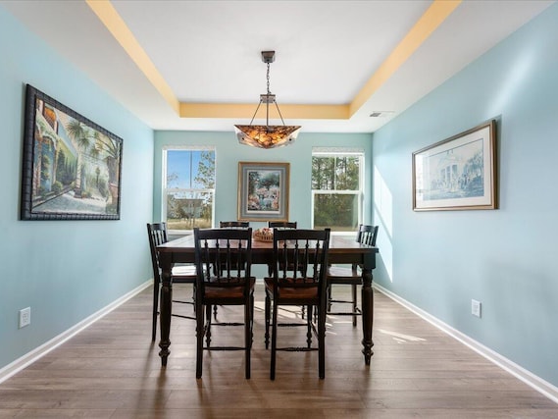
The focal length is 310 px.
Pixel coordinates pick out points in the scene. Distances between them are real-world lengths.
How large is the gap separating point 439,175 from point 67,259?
3502 millimetres

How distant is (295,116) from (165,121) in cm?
182

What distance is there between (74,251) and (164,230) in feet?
2.58

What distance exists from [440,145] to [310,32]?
1640 mm

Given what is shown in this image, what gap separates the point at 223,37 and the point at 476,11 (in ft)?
5.98

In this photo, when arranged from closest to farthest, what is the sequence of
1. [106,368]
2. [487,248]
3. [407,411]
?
1. [407,411]
2. [106,368]
3. [487,248]

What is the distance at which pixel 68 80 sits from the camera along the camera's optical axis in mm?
2522

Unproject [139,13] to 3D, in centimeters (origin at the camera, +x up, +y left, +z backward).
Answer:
(145, 103, -225)

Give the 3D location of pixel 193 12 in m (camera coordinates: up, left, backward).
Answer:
(1.46, 0.63, -2.27)

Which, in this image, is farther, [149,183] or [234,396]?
[149,183]

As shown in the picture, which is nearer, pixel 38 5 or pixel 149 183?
pixel 38 5

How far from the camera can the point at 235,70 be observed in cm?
317

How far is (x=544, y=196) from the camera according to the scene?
6.57 ft

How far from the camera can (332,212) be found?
5.02 metres

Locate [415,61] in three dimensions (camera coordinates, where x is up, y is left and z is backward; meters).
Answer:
(1.25, -1.14, -2.67)

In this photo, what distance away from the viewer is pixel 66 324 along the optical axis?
253cm

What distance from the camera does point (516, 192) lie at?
222cm

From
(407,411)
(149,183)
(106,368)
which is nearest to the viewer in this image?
(407,411)

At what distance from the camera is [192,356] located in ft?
7.44

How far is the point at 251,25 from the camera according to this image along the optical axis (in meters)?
2.45

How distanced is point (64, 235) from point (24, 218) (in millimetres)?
514

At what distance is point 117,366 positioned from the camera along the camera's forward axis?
6.85ft
